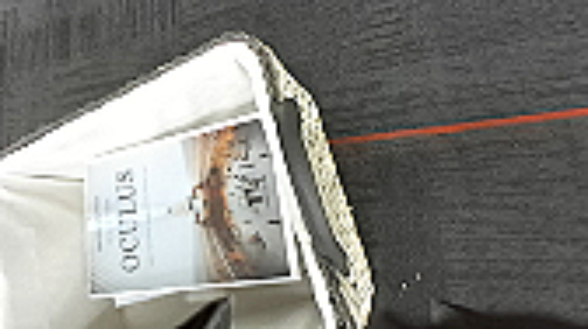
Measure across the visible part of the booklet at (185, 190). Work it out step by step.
True size ≈ 16.7 cm
Endpoints: (180, 137), (194, 287)
Size in pixels = √((194 - 180)² + (287 - 137)²) = 151 px
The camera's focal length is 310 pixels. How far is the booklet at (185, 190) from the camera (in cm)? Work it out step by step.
Depth = focal length · true size / size in pixels = 310 · 16.7 / 151 = 34.3 cm
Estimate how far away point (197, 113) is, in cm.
35.5
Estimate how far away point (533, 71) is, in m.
0.333
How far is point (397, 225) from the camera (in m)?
0.366
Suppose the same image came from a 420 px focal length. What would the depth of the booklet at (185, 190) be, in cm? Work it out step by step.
Depth = focal length · true size / size in pixels = 420 · 16.7 / 151 = 46.5 cm
